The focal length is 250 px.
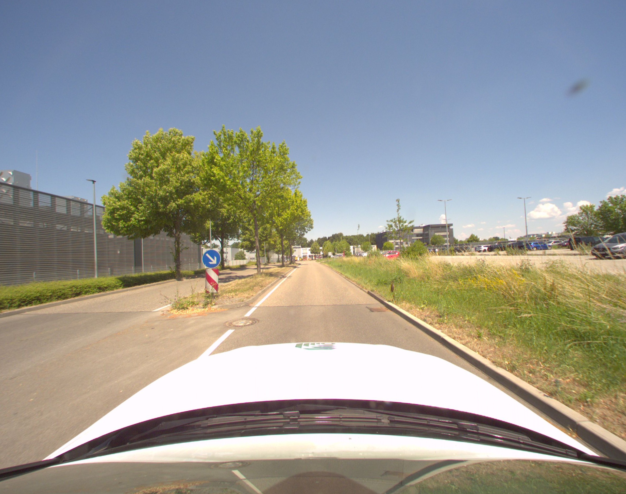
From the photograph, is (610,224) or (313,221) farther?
(610,224)

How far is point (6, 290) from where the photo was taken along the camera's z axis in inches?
441

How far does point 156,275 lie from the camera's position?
70.4ft

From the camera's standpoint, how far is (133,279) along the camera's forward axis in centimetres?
1804

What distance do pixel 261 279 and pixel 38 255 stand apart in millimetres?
18939

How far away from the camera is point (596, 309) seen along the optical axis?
407 centimetres

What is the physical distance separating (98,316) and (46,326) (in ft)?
3.19

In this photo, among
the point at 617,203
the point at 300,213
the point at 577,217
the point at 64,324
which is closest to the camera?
the point at 64,324

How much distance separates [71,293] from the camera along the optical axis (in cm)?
1316

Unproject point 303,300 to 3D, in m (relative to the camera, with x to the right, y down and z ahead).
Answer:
(-0.31, 1.73, 7.96)

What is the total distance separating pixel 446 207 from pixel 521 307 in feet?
152

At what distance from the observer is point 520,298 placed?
5.02 m

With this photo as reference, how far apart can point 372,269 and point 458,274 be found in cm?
717

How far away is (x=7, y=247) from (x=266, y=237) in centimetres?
3019

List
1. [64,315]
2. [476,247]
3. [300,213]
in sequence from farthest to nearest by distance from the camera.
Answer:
[476,247] → [300,213] → [64,315]

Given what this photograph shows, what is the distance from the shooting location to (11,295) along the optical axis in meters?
10.6

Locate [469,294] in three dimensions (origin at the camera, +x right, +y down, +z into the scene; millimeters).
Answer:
(3962, 1183, 6242)

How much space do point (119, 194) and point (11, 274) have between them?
10758 mm

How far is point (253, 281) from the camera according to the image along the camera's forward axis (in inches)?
509

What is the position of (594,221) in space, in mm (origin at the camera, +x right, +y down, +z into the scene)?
(58548, -5134, 51420)

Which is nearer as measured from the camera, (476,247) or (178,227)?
(178,227)

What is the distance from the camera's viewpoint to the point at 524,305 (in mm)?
4727

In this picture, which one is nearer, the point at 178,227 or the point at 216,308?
the point at 216,308
